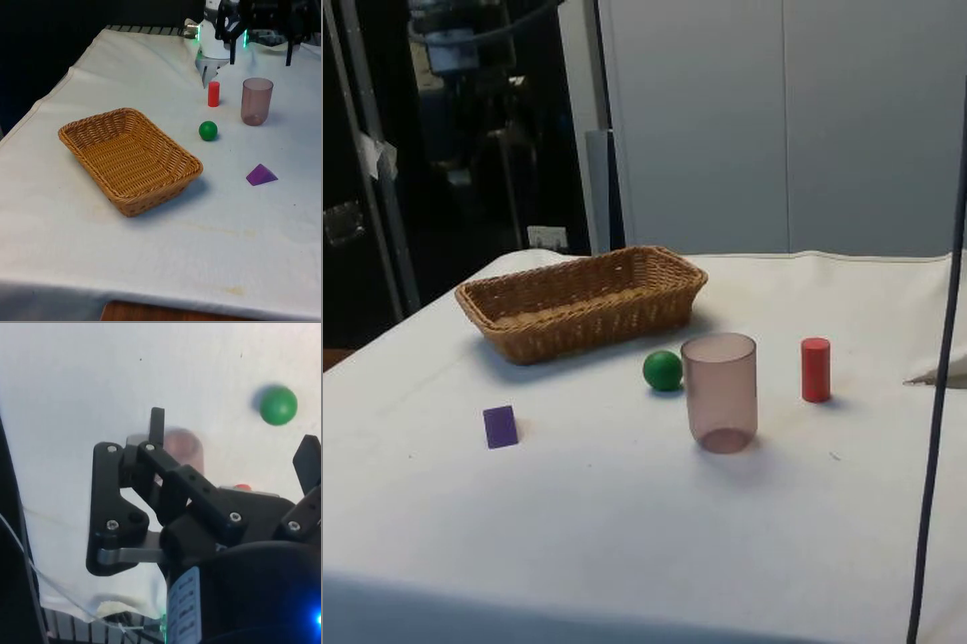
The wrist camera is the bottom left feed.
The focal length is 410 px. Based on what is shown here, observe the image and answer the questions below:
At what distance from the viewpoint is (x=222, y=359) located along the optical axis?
462mm

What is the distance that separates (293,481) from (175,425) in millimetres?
194

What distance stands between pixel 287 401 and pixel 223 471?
0.155 metres

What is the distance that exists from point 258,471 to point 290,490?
6.0 centimetres

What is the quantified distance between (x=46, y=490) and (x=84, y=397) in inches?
7.54

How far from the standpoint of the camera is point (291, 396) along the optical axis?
457mm

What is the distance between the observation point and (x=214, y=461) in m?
0.570

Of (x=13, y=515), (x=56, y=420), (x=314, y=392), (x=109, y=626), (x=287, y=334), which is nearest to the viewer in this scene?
(x=287, y=334)

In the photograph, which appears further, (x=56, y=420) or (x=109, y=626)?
(x=109, y=626)

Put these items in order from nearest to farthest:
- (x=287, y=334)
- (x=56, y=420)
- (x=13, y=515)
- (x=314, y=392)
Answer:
(x=287, y=334) → (x=314, y=392) → (x=56, y=420) → (x=13, y=515)

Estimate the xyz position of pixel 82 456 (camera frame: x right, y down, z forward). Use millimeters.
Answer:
(-111, -39, 585)

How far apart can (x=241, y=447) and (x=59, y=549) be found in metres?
0.394

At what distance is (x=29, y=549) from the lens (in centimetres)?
76.7

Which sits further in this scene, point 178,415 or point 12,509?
point 12,509

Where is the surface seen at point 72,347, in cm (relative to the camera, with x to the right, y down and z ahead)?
(-10.0, -15.4, 47.0)

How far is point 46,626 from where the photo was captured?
3.230 ft

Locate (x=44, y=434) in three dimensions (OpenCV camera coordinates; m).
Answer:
(-0.158, -0.066, 0.564)

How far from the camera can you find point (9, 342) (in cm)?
47.4

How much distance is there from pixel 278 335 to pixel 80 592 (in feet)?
2.083

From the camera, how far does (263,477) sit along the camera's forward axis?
1.913 feet

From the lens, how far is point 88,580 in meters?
0.814

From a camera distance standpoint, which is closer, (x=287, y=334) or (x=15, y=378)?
(x=287, y=334)

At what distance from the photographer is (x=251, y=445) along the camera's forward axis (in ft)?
1.786
